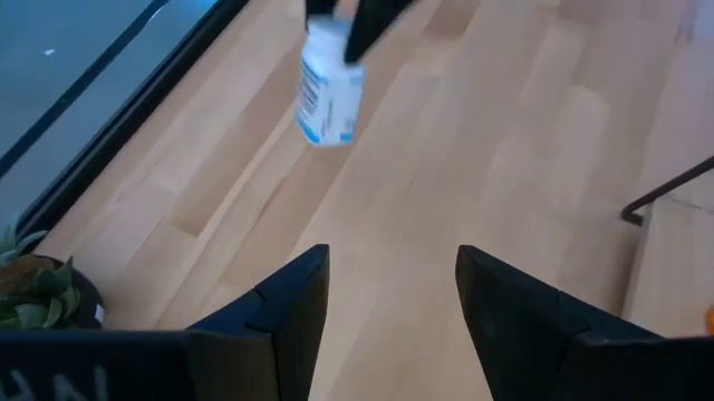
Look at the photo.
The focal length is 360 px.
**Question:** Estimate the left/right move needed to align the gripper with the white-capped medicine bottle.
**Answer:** Left 31 mm.

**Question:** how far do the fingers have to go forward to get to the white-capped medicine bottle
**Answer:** Roughly 168 mm.

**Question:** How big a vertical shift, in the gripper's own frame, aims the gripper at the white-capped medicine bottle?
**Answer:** Up 52 mm.

